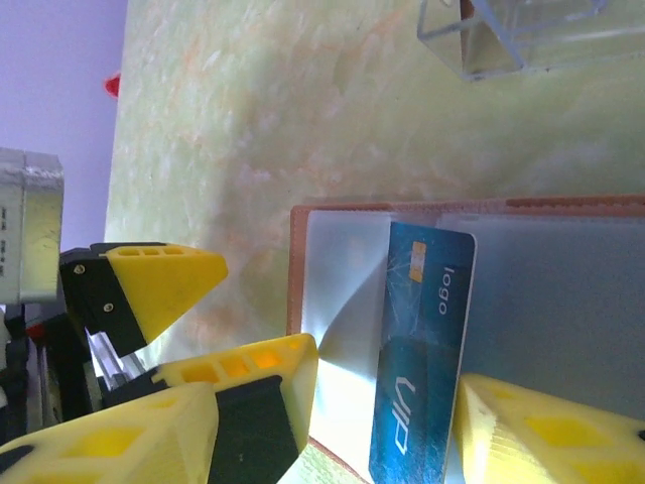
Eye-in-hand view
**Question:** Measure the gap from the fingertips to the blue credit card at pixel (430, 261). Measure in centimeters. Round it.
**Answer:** Approximately 4 centimeters.

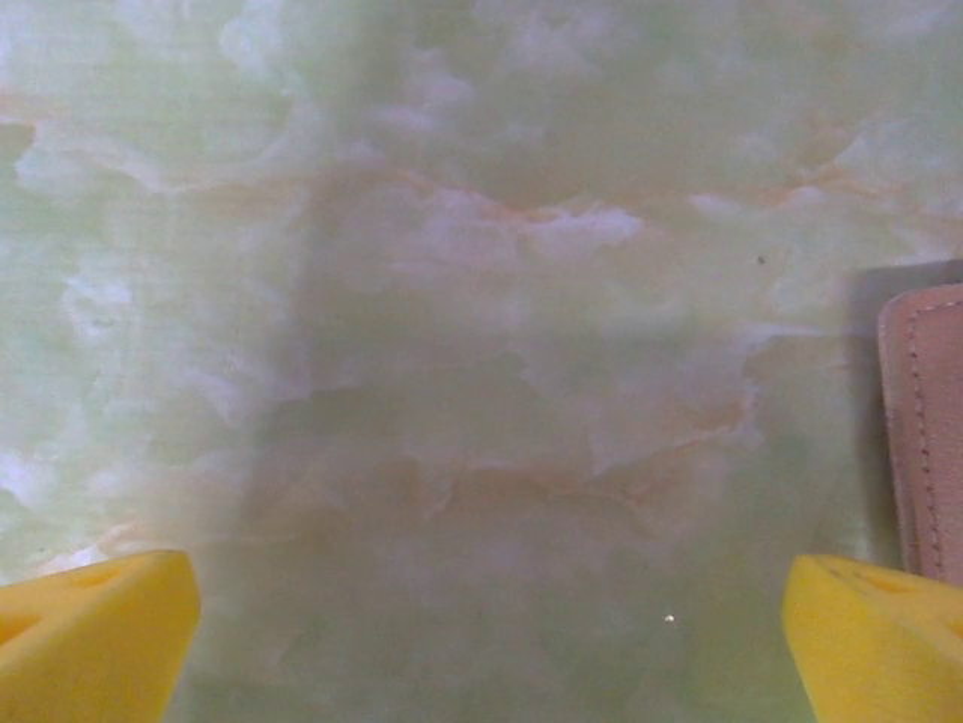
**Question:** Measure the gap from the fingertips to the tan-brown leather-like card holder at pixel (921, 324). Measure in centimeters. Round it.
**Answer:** Approximately 8 centimeters.

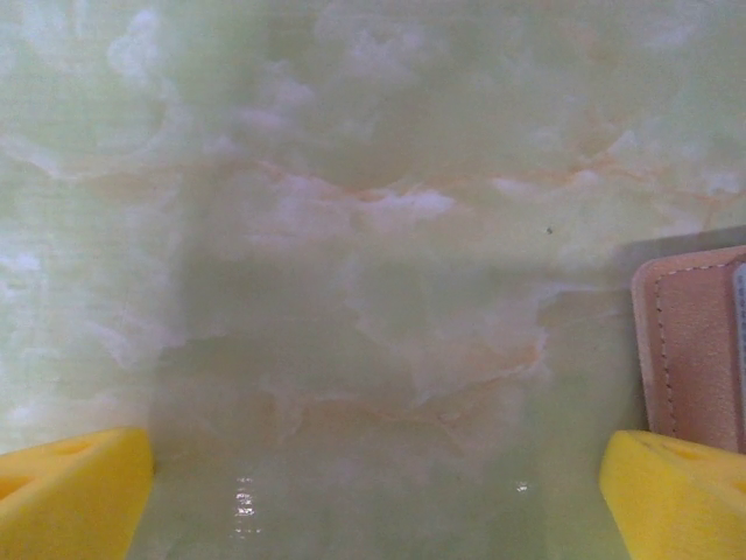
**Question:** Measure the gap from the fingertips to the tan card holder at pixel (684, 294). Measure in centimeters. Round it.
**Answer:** Approximately 7 centimeters.

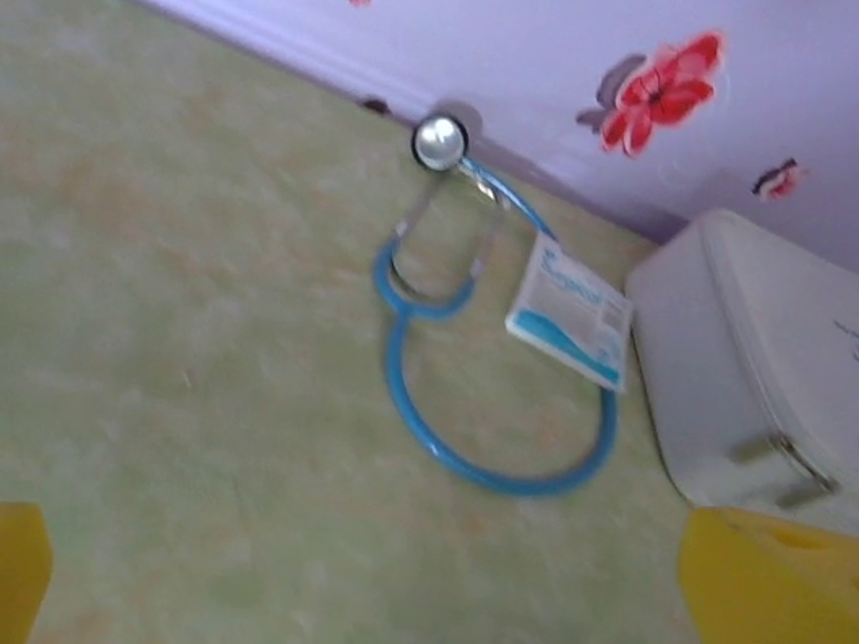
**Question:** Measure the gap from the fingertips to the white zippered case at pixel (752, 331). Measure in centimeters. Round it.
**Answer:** Approximately 40 centimeters.

